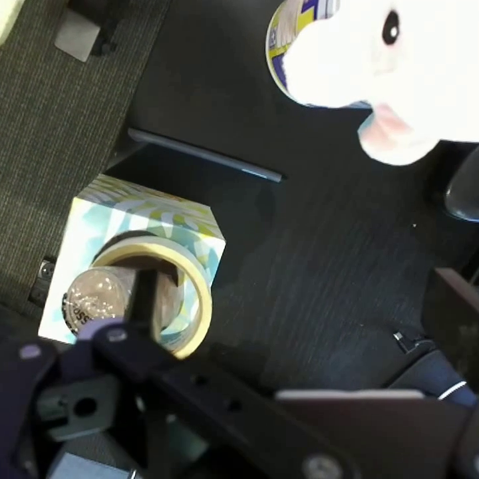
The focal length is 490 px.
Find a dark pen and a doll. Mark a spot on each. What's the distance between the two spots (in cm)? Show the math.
Dark pen: at (208, 155), depth ≈ 46.2 cm
Doll: at (467, 66), depth ≈ 17.9 cm
Difference in the image plane ≈ 9.4 cm
Depth difference = 46.2 − 17.9 = 28.3 cm
Distance = √(difference in the image plane² + depth difference²) = √(9.4² + 28.3²) = 29.8 cm
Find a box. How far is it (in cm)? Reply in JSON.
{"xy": [75, 233], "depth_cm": 34.3}
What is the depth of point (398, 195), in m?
0.492
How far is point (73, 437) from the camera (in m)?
0.115
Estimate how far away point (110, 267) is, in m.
0.314
